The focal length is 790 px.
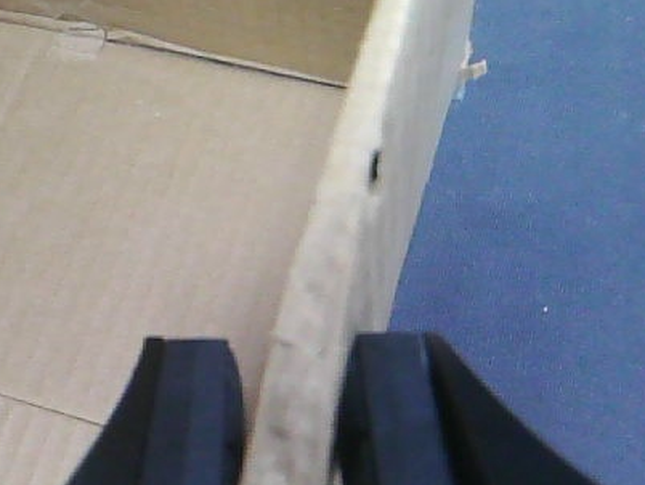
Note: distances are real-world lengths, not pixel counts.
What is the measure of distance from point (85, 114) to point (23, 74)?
3.7 cm

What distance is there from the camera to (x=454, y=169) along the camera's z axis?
497 mm

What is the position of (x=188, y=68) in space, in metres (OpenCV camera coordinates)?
(-0.057, -0.075, 0.334)

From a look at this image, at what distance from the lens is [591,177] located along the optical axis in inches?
22.21

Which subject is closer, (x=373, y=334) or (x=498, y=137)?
(x=373, y=334)

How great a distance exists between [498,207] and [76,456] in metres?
0.331

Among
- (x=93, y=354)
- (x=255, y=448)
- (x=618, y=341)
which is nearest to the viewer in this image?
(x=255, y=448)

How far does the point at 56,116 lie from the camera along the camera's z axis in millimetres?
327

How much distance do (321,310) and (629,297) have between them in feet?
1.508

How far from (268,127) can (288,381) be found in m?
0.243

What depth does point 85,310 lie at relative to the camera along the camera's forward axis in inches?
11.59

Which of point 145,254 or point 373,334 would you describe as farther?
point 145,254

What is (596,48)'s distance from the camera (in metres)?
0.625

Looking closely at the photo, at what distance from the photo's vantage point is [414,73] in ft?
0.456

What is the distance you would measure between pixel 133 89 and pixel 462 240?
0.241 meters

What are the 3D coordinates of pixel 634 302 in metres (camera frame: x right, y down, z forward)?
(0.193, 0.036, 0.512)

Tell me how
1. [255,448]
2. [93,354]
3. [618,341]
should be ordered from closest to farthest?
[255,448]
[93,354]
[618,341]

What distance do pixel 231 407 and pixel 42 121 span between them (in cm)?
26.1

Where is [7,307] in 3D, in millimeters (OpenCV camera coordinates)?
(-118, 24, 296)

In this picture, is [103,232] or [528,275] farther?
[528,275]

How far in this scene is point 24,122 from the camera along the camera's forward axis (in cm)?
32.6

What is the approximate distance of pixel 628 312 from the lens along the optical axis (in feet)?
1.670

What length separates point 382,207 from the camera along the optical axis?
12.1cm
